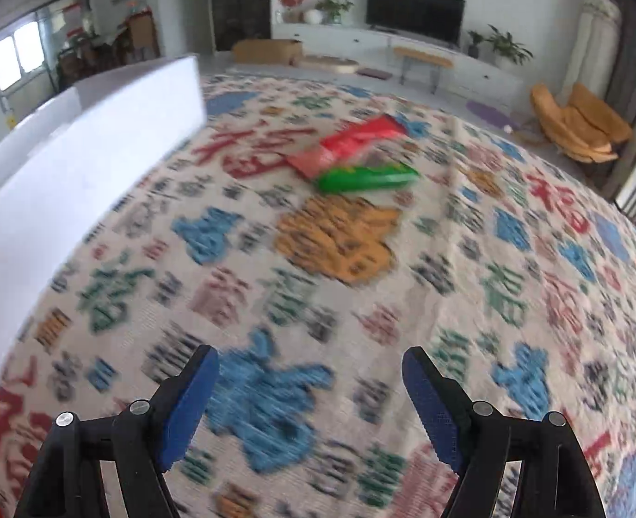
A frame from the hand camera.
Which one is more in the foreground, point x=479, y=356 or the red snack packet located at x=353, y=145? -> Point x=479, y=356.
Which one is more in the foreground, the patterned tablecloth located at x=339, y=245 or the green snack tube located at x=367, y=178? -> The patterned tablecloth.
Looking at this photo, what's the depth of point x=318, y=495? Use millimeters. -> 98 mm.
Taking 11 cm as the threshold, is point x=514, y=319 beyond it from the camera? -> Yes.
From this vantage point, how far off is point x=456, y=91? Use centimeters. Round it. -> 196 cm.
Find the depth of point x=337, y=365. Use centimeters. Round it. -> 14 cm.
